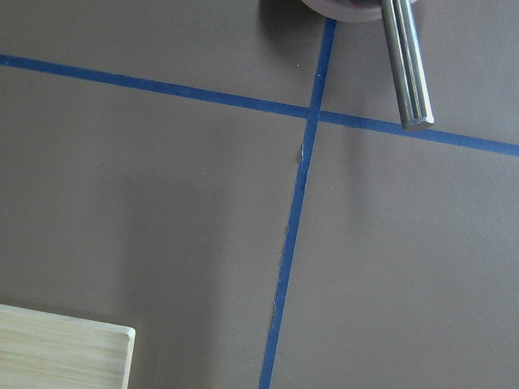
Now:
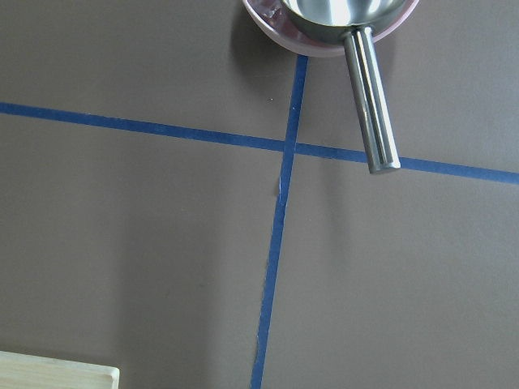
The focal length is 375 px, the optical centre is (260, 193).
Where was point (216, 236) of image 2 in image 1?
[237, 200]
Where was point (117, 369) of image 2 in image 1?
[132, 329]
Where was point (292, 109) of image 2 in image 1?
[317, 76]
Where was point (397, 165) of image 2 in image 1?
[431, 120]
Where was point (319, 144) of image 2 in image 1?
[343, 112]
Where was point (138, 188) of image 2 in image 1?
[160, 149]
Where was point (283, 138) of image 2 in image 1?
[307, 105]
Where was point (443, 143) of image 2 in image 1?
[467, 117]
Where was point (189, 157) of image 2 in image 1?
[213, 120]
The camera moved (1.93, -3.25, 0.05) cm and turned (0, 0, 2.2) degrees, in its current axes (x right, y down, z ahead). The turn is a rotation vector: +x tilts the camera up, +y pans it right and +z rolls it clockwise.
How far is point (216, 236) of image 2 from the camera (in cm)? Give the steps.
In image 1: (237, 200)
Lens distortion: small
Without the rotation = (237, 200) rotated by (0, 0, -2.2) degrees = (237, 201)
Shift in y = 201 − 236 = -35 px
Pixels from centre = 201 − 193 = 8 px
Depth = (focal length × move down − pixels from centre × move ahead) ÷ shift = (375 × (-3.25) − 8 × 0.05) ÷ (-35) = (-1218.75 − 0.4) ÷ (-35) = -1219.15 ÷ (-35) = 34.8 cm
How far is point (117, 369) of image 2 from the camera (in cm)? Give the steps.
In image 1: (132, 329)
Lens distortion: small
Without the rotation = (132, 329) rotated by (0, 0, -2.2) degrees = (137, 334)
Shift in y = 334 − 369 = -35 px
Pixels from centre = 334 − 193 = 141 px
Depth = (focal length × move down − pixels from centre × move ahead) ÷ shift = (375 × (-3.25) − 141 × 0.05) ÷ (-35) = (-1218.75 − 7.05) ÷ (-35) = -1225.8 ÷ (-35) = 35.0 cm
